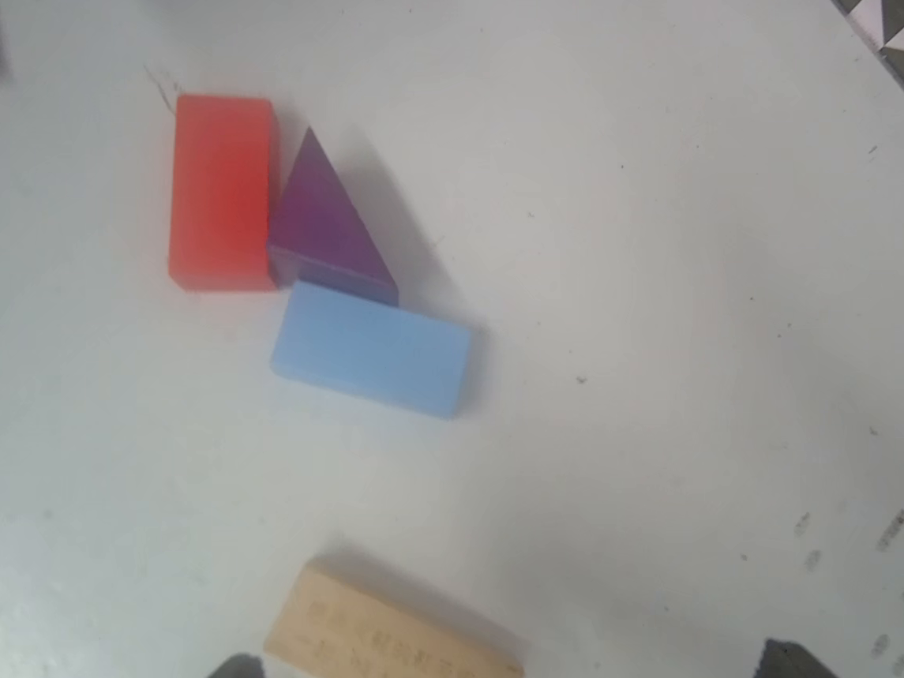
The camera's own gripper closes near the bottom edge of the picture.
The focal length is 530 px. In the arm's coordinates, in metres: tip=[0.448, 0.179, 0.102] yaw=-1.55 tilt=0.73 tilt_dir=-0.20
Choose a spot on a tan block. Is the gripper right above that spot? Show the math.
Tan block: pixel (342, 634)
Where the gripper would land: (414, 583)
Error right in the image ≈ -0.023 m
Error up in the image ≈ -0.010 m
Image right, in the arm's axes = (cos(yaw), sin(yaw)) = (cos(-1.55), sin(-1.55)) = (0.021, -1.000)
Image up, in the arm's axes = (-sin(yaw), cos(yaw)) = (1.000, 0.021)
Move = error right × image right + error up × image up = -0.023 × (0.021, -1.000) + (-0.010) × (1.000, 0.021) = (-0.010, 0.023) m
New position = tip + move = (0.448, 0.179) + (-0.010, 0.023) = (0.438, 0.202) m
Length of the move = √((-0.010)² + 0.023²) = 0.025 m
Lined up (within 0.02 m)? 0.025 ≥ 0.02, so no
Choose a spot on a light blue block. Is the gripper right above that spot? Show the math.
Light blue block: pixel (353, 345)
Where the gripper would land: (414, 583)
Error right in the image ≈ -0.024 m
Error up in the image ≈ 0.069 m
Image right, in the arm's axes = (cos(yaw), sin(yaw)) = (cos(-1.55), sin(-1.55)) = (0.021, -1.000)
Image up, in the arm's axes = (-sin(yaw), cos(yaw)) = (1.000, 0.021)
Move = error right × image right + error up × image up = -0.024 × (0.021, -1.000) + 0.069 × (1.000, 0.021) = (0.068, 0.025) m
New position = tip + move = (0.448, 0.179) + (0.068, 0.025) = (0.516, 0.204) m
Length of the move = √(0.068² + 0.025²) = 0.072 m
Lined up (within 0.02 m)? 0.072 ≥ 0.02, so no
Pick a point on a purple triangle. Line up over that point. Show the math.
Purple triangle: pixel (321, 246)
Where the gripper would land: (414, 583)
Error right in the image ≈ -0.034 m
Error up in the image ≈ 0.095 m
Image right, in the arm's axes = (cos(yaw), sin(yaw)) = (cos(-1.55), sin(-1.55)) = (0.021, -1.000)
Image up, in the arm's axes = (-sin(yaw), cos(yaw)) = (1.000, 0.021)
Move = error right × image right + error up × image up = -0.034 × (0.021, -1.000) + 0.095 × (1.000, 0.021) = (0.094, 0.036) m
New position = tip + move = (0.448, 0.179) + (0.094, 0.036) = (0.542, 0.215) m
Length of the move = √(0.094² + 0.036²) = 0.101 m
Already lined up (within 0.02 m)? 0.101 ≥ 0.02, so no
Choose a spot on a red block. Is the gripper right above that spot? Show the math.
Red block: pixel (226, 128)
Where the gripper would land: (414, 583)
Error right in the image ≈ -0.067 m
Error up in the image ≈ 0.133 m
Image right, in the arm's axes = (cos(yaw), sin(yaw)) = (cos(-1.55), sin(-1.55)) = (0.021, -1.000)
Image up, in the arm's axes = (-sin(yaw), cos(yaw)) = (1.000, 0.021)
Move = error right × image right + error up × image up = -0.067 × (0.021, -1.000) + 0.133 × (1.000, 0.021) = (0.132, 0.070) m
New position = tip + move = (0.448, 0.179) + (0.132, 0.070) = (0.580, 0.249) m
Length of the move = √(0.132² + 0.070²) = 0.149 m
Lined up (within 0.02 m)? 0.149 ≥ 0.02, so no
